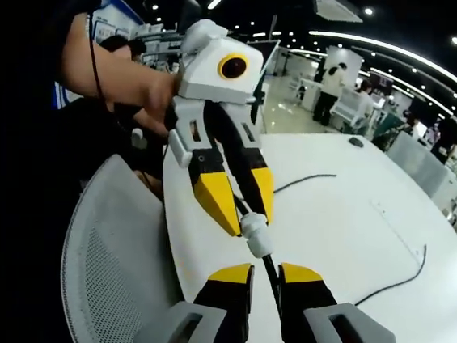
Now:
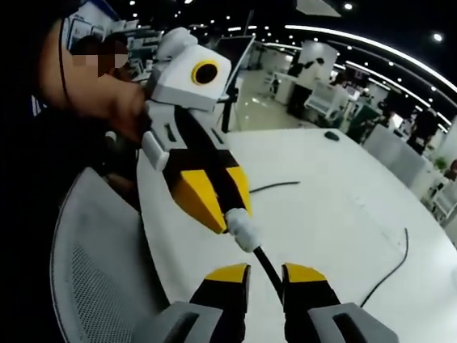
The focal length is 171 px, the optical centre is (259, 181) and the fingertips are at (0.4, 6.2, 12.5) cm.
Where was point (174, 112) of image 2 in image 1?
[203, 106]
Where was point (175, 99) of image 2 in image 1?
[202, 94]
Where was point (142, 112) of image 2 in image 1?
[170, 107]
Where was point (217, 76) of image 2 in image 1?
[246, 70]
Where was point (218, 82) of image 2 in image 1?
[248, 75]
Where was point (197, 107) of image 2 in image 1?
[228, 101]
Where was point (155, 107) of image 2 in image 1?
[182, 103]
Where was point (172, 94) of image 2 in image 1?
[199, 89]
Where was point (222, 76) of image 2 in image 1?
[252, 69]
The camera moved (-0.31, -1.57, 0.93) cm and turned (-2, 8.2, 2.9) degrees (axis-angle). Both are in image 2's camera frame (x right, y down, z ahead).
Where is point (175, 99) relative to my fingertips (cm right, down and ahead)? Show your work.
In image 1: (202, 94)
Lens distortion: too large to triangulate
Depth ≈ 14.1 cm
Right of the camera ≈ -8.4 cm
Down from the camera ≈ -8.2 cm
From the fingertips = (right, down, depth) - fingertips = (-8.4, -8.2, 14.1) - (0.4, 6.2, 12.5) = (-8.8, -14.4, 1.6) cm
Is that point where the fingertips would close? no
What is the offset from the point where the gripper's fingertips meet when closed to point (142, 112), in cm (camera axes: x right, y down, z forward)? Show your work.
In image 1: (170, 107)
Lens distortion: too large to triangulate
Depth ≈ 13.6 cm
Right of the camera ≈ -12.0 cm
Down from the camera ≈ -7.2 cm
From the fingertips = (right, down, depth) - fingertips = (-12.0, -7.2, 13.6) - (0.4, 6.2, 12.5) = (-12.4, -13.4, 1.1) cm
Is that point where the fingertips would close? no
